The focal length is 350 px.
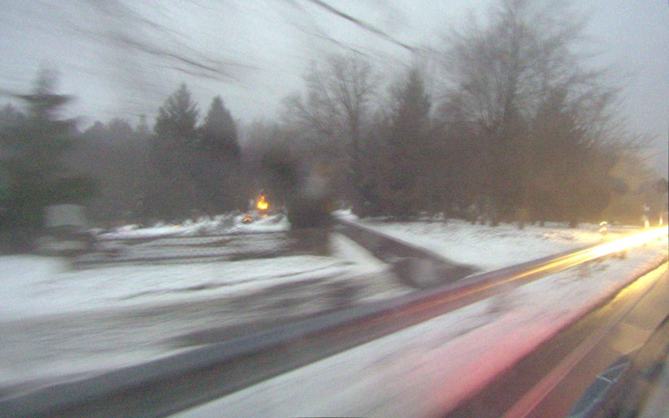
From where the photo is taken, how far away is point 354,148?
36957 millimetres

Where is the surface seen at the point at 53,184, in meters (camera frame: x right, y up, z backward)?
(-13.06, 0.92, -16.35)

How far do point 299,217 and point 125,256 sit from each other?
5713mm

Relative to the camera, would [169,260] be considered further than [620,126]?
No

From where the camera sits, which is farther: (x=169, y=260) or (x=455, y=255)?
(x=455, y=255)

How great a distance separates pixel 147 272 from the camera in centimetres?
1051

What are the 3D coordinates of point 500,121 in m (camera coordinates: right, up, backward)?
(10.90, 5.14, -22.10)

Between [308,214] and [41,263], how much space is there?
32.3 ft

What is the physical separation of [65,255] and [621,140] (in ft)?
109

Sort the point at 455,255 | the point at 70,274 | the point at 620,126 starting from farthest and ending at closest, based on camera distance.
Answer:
the point at 620,126
the point at 455,255
the point at 70,274

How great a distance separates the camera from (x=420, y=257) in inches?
507

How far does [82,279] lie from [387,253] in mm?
10155

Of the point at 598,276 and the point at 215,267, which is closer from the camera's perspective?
the point at 598,276

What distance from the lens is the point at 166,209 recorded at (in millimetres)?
49594

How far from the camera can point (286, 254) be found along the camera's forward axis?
39.1ft

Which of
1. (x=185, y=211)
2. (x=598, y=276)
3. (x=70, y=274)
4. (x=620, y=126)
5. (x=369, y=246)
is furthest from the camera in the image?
(x=185, y=211)

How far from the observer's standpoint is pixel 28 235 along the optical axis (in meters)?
14.3

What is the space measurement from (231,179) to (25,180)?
185 feet

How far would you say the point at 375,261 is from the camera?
12.0 m

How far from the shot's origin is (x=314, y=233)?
1223 centimetres

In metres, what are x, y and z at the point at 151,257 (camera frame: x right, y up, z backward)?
(-5.66, -1.59, -10.97)

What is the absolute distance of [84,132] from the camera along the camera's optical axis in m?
4.65

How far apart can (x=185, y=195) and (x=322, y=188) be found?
53.4 metres
